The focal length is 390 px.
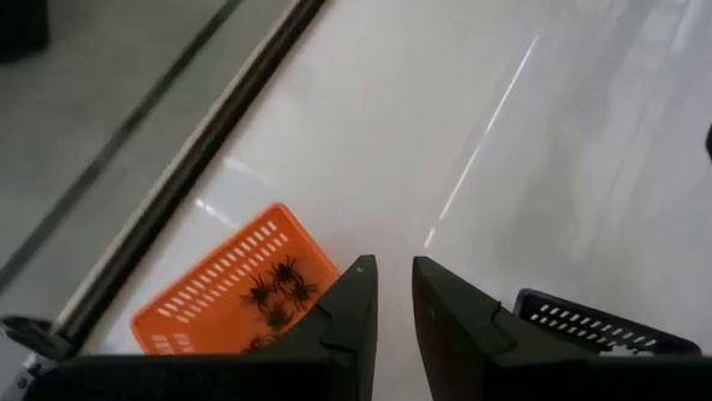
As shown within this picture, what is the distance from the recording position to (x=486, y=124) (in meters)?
0.387

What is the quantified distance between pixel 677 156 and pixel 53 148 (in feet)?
6.603

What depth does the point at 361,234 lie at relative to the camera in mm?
365

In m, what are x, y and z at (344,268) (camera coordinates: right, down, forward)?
(-0.010, 0.062, 0.355)

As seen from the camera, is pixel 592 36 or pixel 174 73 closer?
pixel 592 36

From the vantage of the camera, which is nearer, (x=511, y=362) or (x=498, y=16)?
(x=511, y=362)

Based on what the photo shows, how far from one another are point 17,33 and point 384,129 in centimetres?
224.9

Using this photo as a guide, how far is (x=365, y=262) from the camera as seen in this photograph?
0.333ft

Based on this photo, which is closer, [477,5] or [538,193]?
[538,193]

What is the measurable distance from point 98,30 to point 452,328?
2365mm

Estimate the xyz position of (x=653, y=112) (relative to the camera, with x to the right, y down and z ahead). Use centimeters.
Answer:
(27.9, -8.3, 36.3)

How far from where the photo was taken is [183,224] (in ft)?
1.316

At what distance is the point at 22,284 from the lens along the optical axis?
1386 millimetres

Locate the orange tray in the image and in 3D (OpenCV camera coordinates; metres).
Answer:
(212, 309), at (-0.129, 0.098, 0.352)

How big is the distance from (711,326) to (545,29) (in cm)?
31.4

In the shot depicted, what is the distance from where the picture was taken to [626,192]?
13.35 inches

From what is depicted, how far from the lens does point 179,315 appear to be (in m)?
0.335

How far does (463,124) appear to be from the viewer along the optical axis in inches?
15.40
